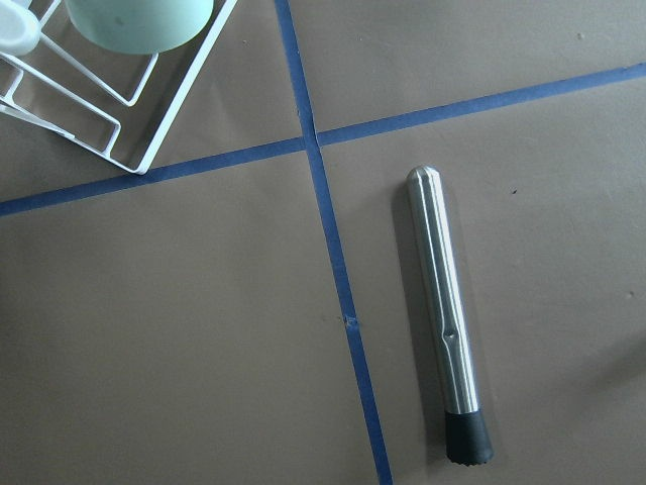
How far is the point at (77, 343) from me, looking through this camera? 34.0cm
what depth is the point at (155, 188) at 33.8cm
Based on this photo, what's the distance between the point at (77, 343) and the point at (223, 71)? 22.3cm
How far does the camera sit from the point at (383, 137)? 33.9cm
